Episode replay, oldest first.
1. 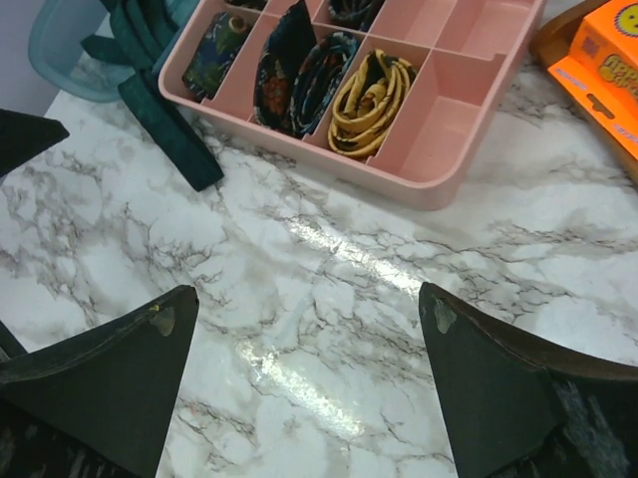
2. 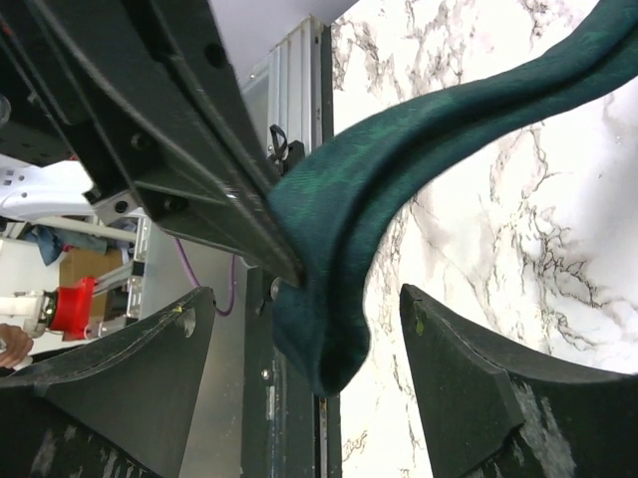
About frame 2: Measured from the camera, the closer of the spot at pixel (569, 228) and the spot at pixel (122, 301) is the spot at pixel (569, 228).
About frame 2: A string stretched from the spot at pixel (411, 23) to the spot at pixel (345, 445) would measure 0.427m.
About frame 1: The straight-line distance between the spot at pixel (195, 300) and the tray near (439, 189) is 0.192m.
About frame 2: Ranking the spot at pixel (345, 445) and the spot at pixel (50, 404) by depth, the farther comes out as the spot at pixel (345, 445).
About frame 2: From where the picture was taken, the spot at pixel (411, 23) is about 0.407m away.
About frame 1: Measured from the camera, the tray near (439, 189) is 0.278m away.
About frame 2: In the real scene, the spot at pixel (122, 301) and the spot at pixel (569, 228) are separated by 0.883m, point to point.
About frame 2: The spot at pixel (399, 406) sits 0.328m from the camera.
